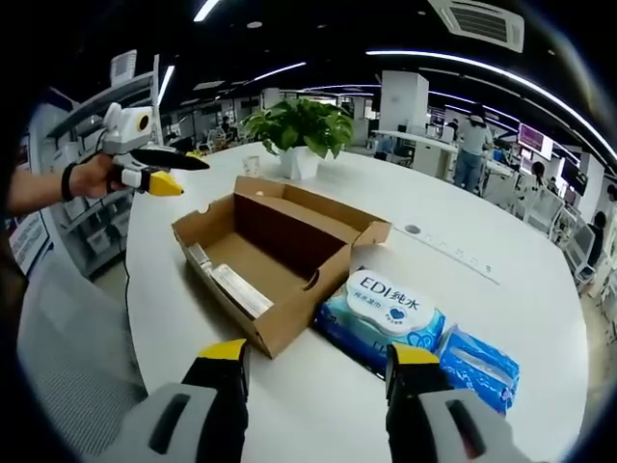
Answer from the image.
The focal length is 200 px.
Input: How far back from the lens is the surface at (165, 244) (centimeters)? Just the number.
Output: 40.2
Input: What distance is the surface at (456, 201) from the camera at (centimeters)? Just the number.
Output: 62.4
Input: How far is the surface at (399, 153) from where the picture was taken (centimeters)? Just the number.
Output: 377.4
Input: For this image, determine the depth of the surface at (342, 172). Use centimeters. Just the number.
Output: 79.5
